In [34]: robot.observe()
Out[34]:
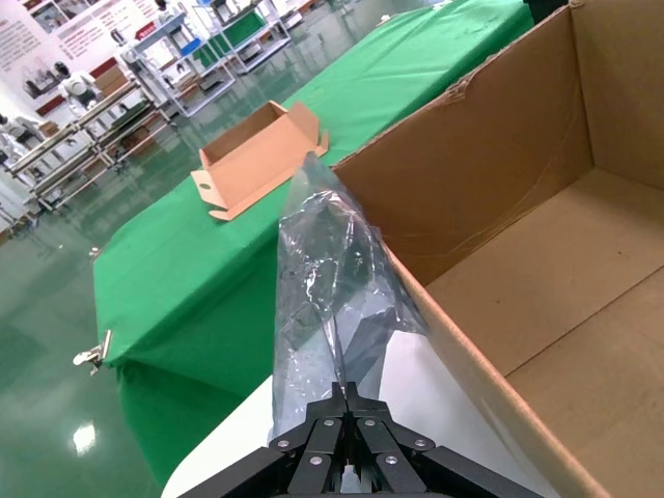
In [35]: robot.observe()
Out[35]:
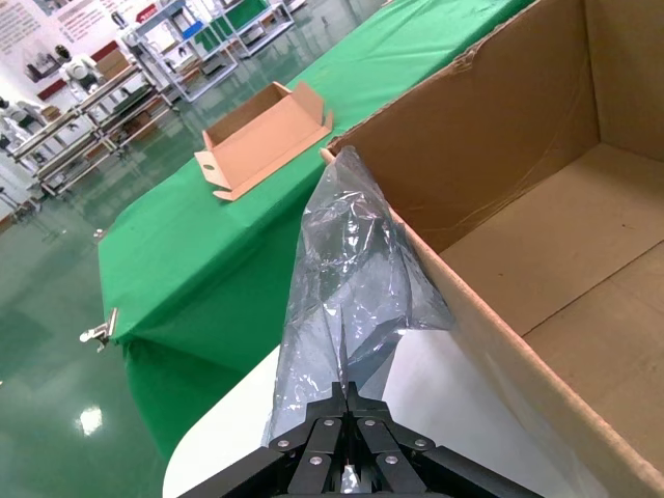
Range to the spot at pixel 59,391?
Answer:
224.2cm.
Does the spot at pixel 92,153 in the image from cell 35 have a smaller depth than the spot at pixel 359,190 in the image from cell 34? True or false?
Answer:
False.
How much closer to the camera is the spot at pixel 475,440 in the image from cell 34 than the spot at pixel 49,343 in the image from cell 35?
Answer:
250.2cm.
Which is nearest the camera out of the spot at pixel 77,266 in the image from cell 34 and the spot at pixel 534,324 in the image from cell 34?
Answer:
The spot at pixel 534,324 in the image from cell 34.
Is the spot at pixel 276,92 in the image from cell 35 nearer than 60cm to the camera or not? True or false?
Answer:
False.
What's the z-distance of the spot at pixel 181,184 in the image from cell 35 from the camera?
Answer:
105.4cm.
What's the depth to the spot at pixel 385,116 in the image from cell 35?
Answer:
31.0cm.
